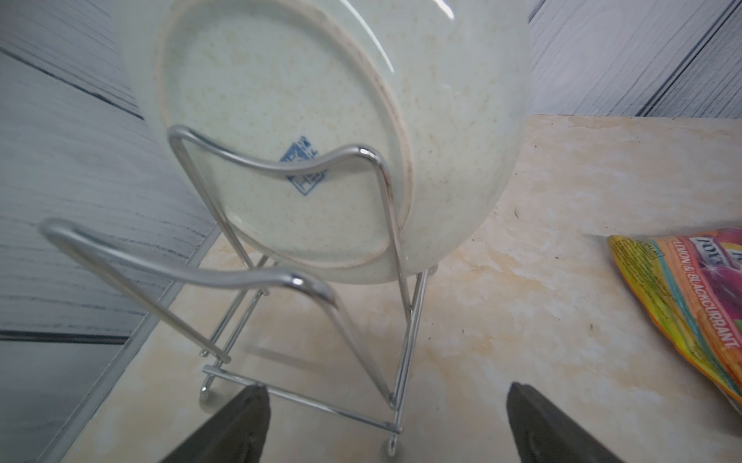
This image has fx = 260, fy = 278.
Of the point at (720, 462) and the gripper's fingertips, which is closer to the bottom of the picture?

the point at (720, 462)

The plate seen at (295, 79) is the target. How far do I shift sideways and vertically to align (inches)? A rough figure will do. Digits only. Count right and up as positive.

(-1, +4)

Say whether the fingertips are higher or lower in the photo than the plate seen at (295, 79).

lower

